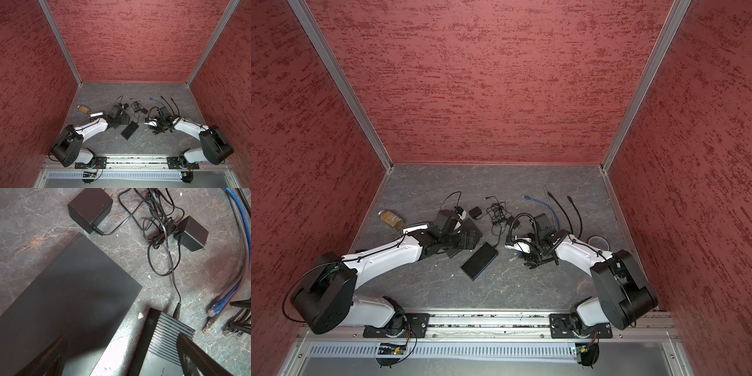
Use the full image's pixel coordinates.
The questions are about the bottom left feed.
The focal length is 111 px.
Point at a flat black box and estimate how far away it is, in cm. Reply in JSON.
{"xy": [55, 299], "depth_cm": 11.6}
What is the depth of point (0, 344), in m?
0.099
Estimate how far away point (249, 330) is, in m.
0.187
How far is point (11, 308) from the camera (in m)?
0.104
